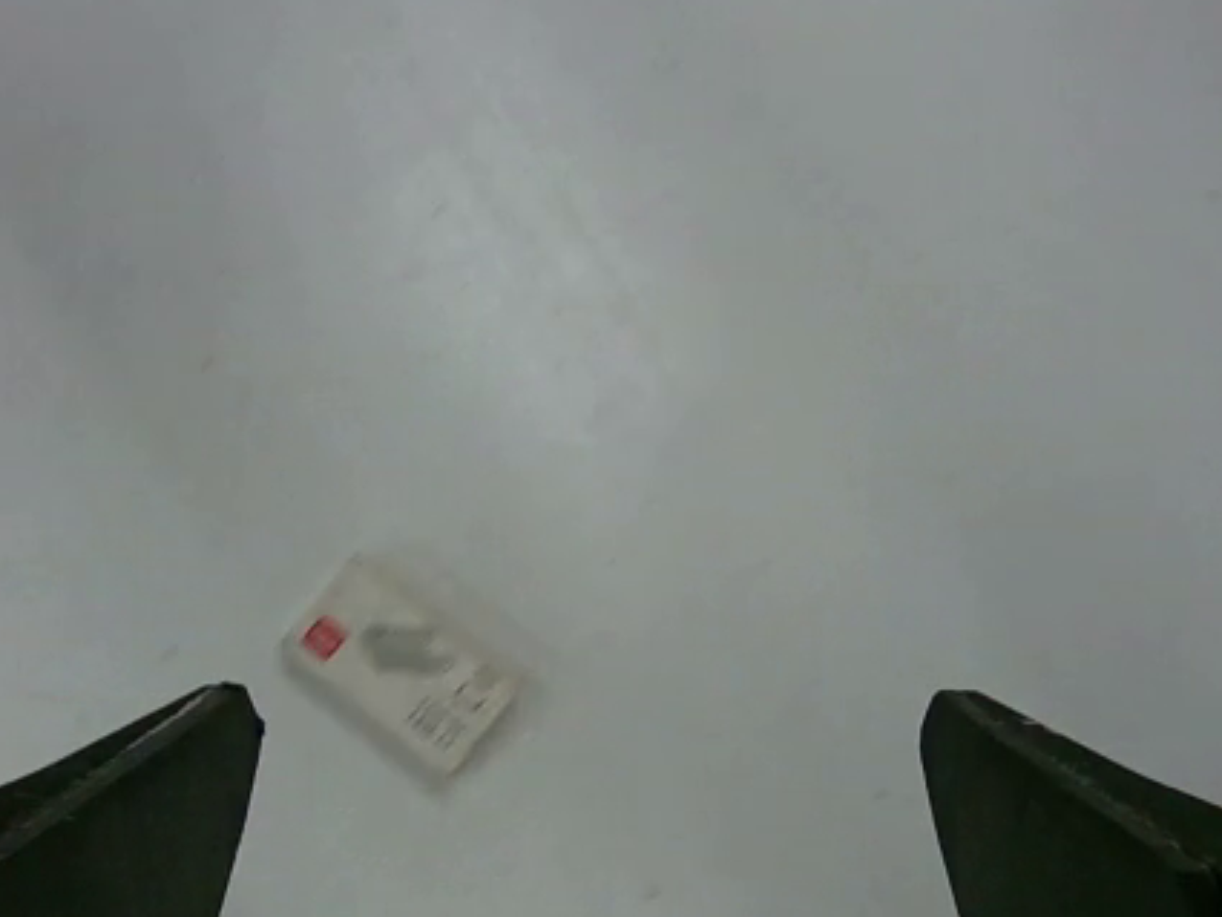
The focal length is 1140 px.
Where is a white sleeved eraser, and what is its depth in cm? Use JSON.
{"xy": [372, 642], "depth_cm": 29.8}
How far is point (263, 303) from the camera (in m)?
0.307
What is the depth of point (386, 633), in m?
0.298
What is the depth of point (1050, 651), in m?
0.327
